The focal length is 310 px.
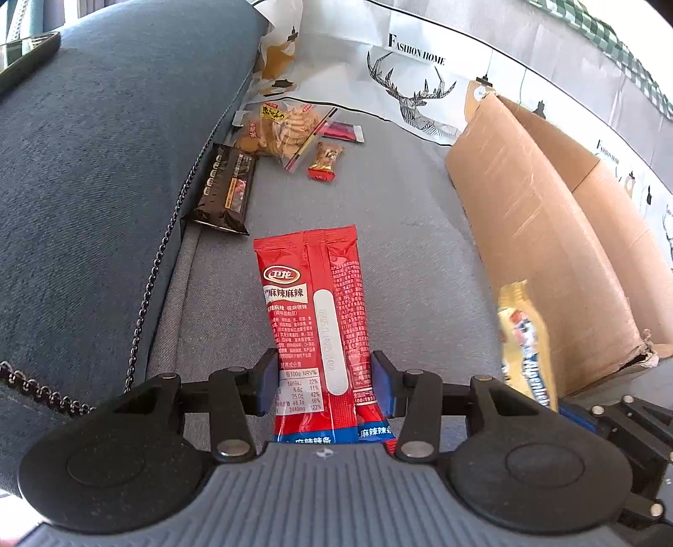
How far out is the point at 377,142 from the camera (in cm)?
37.1

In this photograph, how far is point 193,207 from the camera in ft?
0.76

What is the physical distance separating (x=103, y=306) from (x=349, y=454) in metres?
0.12

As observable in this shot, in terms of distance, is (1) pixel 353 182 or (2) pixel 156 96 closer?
(2) pixel 156 96

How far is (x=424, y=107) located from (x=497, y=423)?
1.883 ft

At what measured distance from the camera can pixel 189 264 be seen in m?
0.22

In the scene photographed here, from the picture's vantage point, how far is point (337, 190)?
30.5 centimetres

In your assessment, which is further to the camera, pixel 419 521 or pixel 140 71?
pixel 140 71

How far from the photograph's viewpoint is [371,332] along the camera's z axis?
8.96 inches

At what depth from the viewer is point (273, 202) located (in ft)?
0.91

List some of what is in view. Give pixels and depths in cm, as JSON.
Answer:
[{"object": "box", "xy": [530, 219], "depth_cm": 23.7}, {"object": "blue cushion", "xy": [105, 168], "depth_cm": 10.4}, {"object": "black bar", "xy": [225, 192], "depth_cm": 24.8}, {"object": "grey sofa seat", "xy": [421, 236], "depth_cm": 29.6}, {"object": "small red-gold candy", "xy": [326, 162], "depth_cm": 30.7}, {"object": "pink packet", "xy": [341, 131], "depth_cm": 35.8}]

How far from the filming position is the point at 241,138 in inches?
11.85

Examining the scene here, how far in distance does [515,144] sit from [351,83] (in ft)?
1.03

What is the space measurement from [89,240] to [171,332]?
0.10m

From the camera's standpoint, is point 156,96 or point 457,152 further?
point 457,152

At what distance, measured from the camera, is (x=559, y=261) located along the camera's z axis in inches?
7.94

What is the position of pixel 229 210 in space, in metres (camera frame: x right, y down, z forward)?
(-0.080, -0.058, 0.240)

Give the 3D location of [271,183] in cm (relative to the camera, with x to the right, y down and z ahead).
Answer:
(-5.5, -9.6, 29.0)
